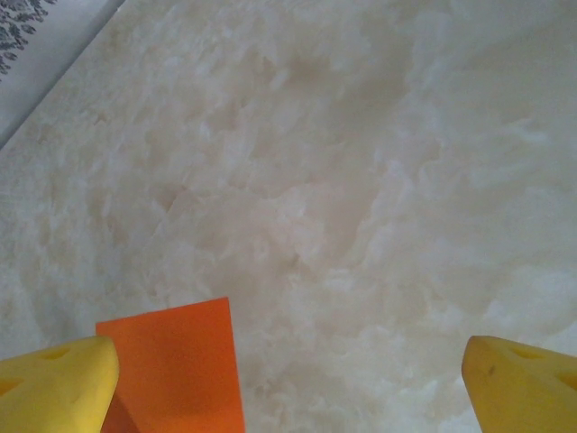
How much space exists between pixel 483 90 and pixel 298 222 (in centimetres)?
12.8

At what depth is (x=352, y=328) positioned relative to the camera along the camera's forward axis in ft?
0.677

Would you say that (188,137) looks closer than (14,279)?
Yes

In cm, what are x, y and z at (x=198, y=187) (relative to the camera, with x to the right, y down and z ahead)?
(-7.5, -2.8, 29.5)

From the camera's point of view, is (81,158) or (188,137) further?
(81,158)

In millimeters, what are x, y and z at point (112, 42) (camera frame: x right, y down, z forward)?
(-204, -205, 405)

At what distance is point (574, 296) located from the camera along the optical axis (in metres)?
0.150

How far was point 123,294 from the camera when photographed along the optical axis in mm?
344

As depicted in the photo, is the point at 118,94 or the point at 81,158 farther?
the point at 81,158

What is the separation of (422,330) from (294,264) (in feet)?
0.287

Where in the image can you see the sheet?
(176, 361)

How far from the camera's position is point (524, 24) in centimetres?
17.1

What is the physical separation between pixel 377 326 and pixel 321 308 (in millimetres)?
36

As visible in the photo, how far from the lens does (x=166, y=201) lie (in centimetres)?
31.8

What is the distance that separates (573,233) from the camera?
0.501 feet

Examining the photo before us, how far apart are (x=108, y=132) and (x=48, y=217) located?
16.5 centimetres

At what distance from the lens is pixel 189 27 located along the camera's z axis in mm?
323

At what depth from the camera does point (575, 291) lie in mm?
150
